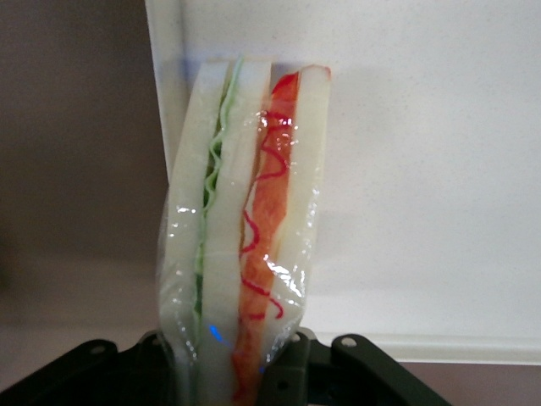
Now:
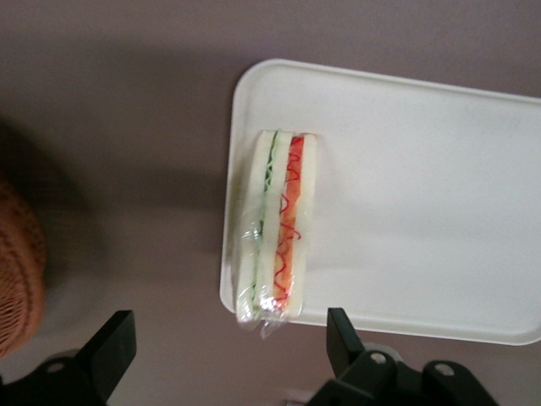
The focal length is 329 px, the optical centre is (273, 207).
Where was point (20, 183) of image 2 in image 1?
out of view
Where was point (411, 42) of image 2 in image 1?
out of view
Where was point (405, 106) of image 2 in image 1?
out of view
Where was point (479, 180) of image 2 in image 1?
out of view
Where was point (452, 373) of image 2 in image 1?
on the gripper
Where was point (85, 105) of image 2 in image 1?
out of view
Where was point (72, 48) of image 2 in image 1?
out of view
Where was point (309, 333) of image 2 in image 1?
hidden
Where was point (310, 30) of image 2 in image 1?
out of view
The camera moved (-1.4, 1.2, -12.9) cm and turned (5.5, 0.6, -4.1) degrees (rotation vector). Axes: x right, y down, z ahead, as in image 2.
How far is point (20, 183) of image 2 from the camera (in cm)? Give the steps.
Match in image 1: out of view, so can't triangulate
Estimated depth ~ 30.4 cm
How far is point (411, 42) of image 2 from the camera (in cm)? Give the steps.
Match in image 1: out of view, so can't triangulate
Estimated depth ~ 24.2 cm
